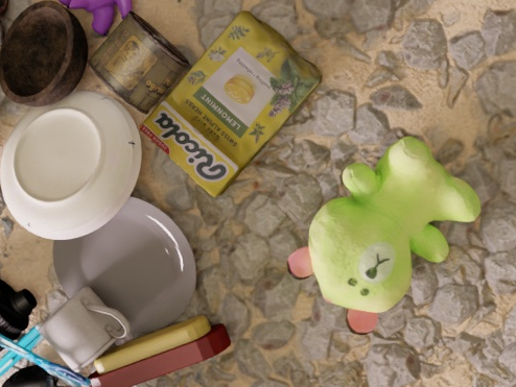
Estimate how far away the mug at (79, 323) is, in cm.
111.5
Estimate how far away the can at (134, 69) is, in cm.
106.5
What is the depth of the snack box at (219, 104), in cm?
106.5
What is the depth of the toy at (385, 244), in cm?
102.0
